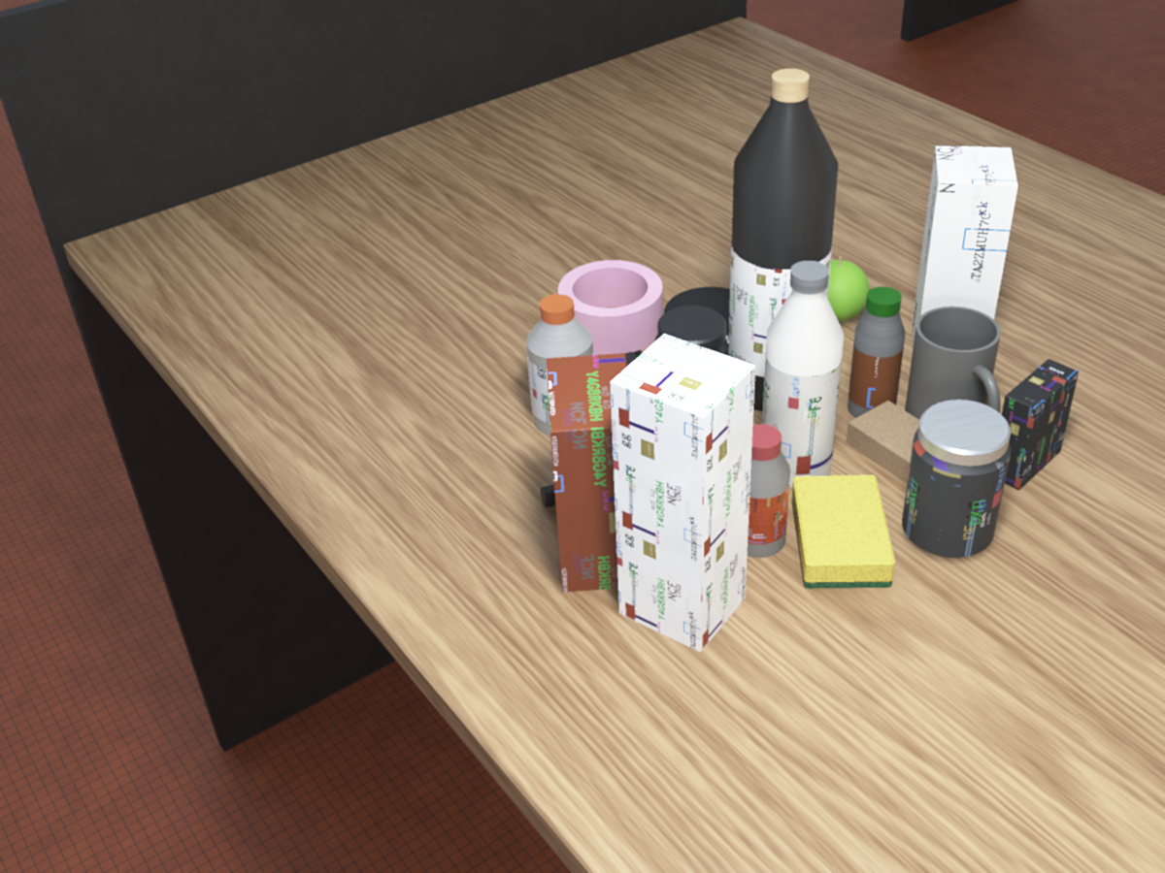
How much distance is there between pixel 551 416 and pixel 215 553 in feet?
3.52

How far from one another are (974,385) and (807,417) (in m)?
0.16

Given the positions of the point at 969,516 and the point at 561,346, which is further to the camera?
the point at 561,346

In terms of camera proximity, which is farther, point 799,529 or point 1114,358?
point 1114,358

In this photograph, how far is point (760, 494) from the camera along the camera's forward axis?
1.05 metres

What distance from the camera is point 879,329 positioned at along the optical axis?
3.816 ft

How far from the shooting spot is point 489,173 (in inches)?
64.55

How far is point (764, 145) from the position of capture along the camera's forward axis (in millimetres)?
1096

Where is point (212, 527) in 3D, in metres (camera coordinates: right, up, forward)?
(-0.524, -0.128, 1.883)

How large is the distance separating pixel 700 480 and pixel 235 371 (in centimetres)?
61.1

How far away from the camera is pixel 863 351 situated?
1180 millimetres

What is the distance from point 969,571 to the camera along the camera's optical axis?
1066 millimetres

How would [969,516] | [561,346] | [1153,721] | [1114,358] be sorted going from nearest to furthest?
[1153,721]
[969,516]
[561,346]
[1114,358]

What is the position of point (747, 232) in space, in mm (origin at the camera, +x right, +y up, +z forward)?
(141, 175, 1137)

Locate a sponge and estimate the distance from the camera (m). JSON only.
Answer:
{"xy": [842, 533], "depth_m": 1.066}

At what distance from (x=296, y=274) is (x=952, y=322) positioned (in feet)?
2.33

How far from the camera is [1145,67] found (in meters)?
3.97

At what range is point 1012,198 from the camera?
3.788ft
